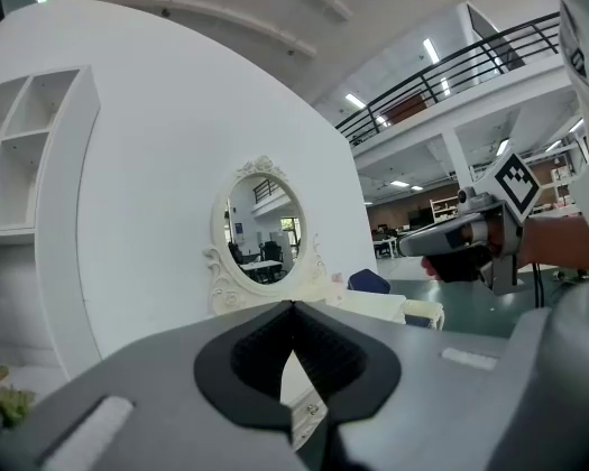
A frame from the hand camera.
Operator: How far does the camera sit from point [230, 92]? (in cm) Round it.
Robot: Somewhere near 76 centimetres.
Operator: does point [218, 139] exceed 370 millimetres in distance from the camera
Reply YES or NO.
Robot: YES
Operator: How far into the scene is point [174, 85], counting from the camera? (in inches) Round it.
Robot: It's 22 inches away.
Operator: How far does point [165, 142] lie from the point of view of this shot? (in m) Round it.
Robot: Close to 0.56 metres.
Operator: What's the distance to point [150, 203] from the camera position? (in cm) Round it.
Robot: Approximately 54 centimetres.
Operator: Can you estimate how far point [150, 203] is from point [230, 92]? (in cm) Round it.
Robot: It comes to 77 centimetres.
